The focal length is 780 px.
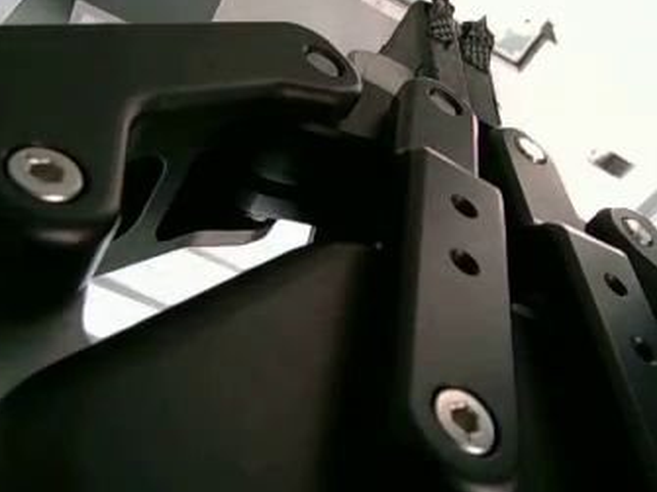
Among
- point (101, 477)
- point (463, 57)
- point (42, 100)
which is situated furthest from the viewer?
point (463, 57)

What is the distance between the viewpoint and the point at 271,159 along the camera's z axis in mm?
118

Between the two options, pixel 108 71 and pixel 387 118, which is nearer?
pixel 108 71

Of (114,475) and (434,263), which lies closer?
(114,475)

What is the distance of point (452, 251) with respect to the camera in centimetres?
9.1

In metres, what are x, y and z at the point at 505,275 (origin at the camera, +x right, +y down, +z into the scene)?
(0.021, 0.004, 0.092)

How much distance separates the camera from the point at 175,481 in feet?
0.21

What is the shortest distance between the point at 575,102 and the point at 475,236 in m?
0.17

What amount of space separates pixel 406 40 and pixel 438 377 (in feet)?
0.32

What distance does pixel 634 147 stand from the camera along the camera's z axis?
26.3 centimetres

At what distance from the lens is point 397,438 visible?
67 mm

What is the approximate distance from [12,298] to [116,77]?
0.099ft

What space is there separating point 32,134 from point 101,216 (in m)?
0.01

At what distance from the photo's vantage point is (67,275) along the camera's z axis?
0.255ft

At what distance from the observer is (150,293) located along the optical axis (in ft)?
1.07

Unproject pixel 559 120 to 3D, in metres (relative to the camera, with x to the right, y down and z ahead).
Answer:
(0.078, -0.042, 0.257)

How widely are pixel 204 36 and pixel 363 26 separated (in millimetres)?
137

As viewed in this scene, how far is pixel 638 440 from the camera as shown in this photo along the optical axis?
80 millimetres

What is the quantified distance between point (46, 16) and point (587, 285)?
0.656 feet

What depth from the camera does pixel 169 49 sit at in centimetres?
10.3

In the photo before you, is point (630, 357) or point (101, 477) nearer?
point (101, 477)

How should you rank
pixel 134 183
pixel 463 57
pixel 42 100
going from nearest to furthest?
1. pixel 42 100
2. pixel 134 183
3. pixel 463 57

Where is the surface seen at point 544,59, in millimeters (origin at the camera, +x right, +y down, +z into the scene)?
(68, -59, 242)
